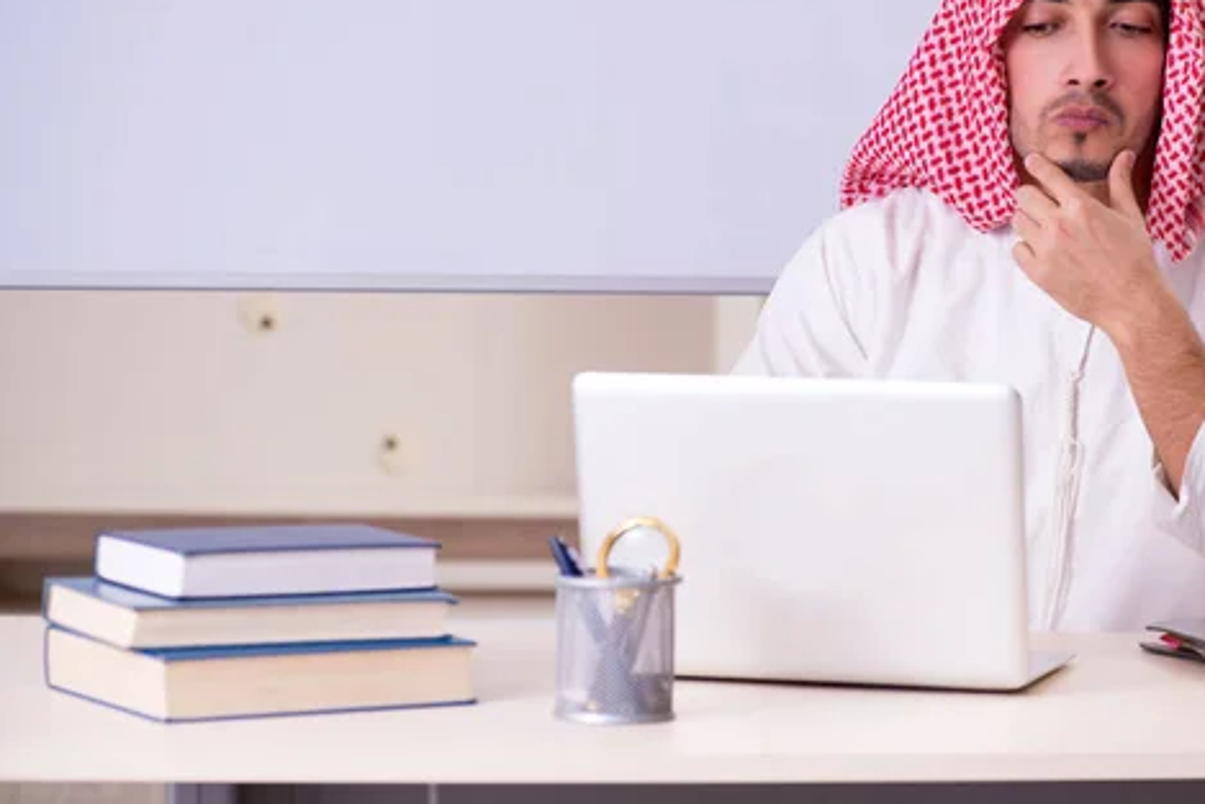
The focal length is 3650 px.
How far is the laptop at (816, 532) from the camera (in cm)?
272.7
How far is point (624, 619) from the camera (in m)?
2.63
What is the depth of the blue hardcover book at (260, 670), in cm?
264.4
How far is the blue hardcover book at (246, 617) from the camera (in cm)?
266.0
